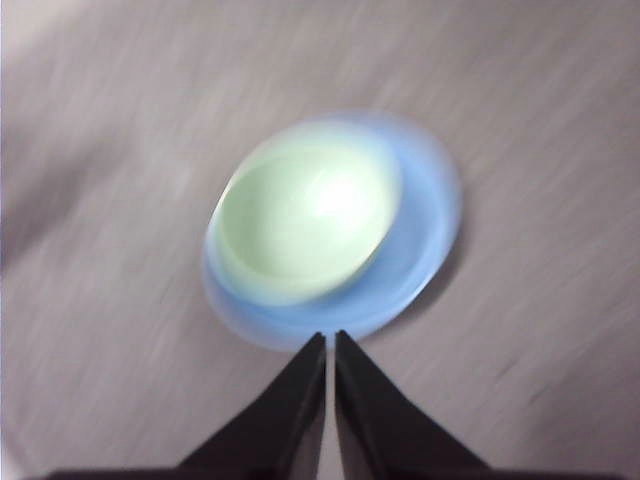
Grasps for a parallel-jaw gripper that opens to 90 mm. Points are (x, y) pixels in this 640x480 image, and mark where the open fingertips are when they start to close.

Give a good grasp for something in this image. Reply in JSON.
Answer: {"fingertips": [[312, 276], [320, 327]]}

